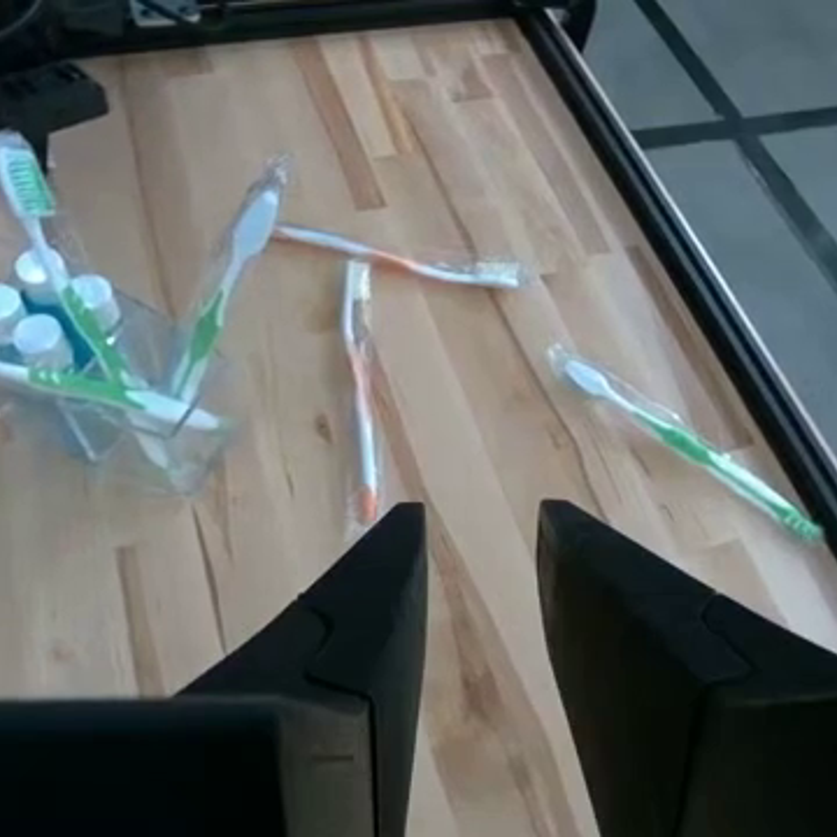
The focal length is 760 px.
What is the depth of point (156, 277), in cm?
49.9
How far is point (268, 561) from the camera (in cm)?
41.6
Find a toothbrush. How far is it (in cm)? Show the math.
Location: (575, 370)
Edges: (549, 350), (820, 530)
Span in the image = √((820 - 549)² + (530 - 350)²) = 325 px
Real span ≈ 19.9 cm
Distance = focal length × real span / span in the image = 760 × 19.9 / 325 = 46.5 cm
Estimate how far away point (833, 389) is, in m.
1.60
